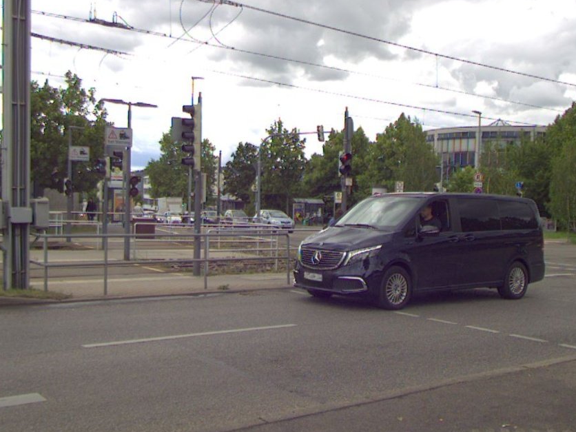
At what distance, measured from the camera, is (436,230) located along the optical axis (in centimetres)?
1154

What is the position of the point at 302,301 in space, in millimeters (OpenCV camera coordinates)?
(209, 1289, 10718)

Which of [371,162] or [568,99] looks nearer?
[568,99]

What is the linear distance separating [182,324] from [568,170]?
53517 mm

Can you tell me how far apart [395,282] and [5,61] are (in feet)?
23.5

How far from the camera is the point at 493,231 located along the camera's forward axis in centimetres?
1242

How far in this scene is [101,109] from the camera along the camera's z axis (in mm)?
32602

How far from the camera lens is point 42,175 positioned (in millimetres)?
30927

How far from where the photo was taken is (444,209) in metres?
12.4

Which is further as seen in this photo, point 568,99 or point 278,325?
point 568,99

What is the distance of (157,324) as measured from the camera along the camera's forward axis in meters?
8.29

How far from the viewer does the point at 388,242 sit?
11.2 metres

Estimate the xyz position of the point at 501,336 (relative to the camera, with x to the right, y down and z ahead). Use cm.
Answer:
(253, 138, 836)

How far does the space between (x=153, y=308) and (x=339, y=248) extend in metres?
3.53

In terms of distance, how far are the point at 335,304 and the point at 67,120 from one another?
22.6 metres

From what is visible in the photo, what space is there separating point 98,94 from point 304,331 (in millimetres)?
27198

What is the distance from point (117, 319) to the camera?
8703 millimetres

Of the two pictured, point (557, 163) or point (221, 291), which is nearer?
point (221, 291)

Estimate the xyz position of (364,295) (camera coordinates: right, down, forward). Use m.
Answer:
(1.27, 1.29, 11.69)

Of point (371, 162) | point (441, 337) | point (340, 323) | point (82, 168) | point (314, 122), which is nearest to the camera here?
point (441, 337)

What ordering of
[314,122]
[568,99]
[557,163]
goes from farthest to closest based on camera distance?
[568,99] → [557,163] → [314,122]

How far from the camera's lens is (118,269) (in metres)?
15.3

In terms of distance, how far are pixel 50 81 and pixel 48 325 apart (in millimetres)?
25373
